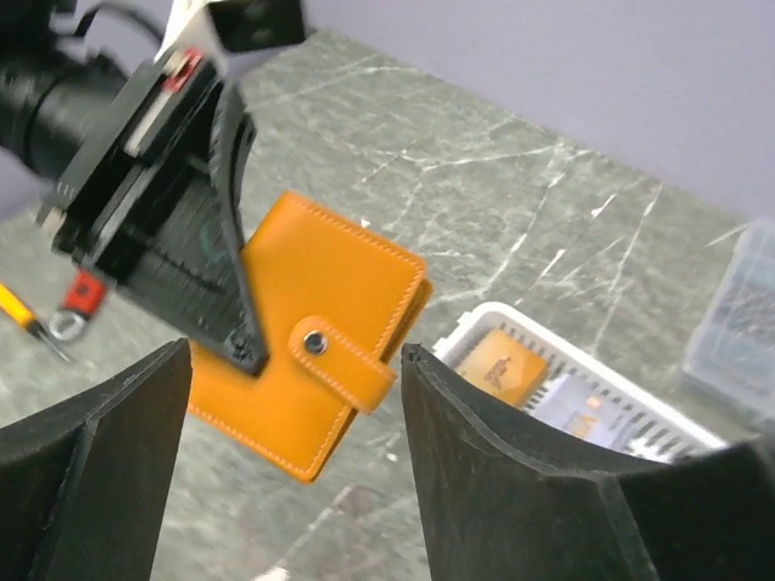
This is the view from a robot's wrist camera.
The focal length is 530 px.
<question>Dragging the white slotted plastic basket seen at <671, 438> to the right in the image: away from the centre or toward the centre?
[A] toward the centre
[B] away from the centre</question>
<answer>[B]</answer>
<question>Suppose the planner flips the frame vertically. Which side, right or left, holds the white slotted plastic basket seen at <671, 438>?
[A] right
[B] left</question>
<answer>[A]</answer>
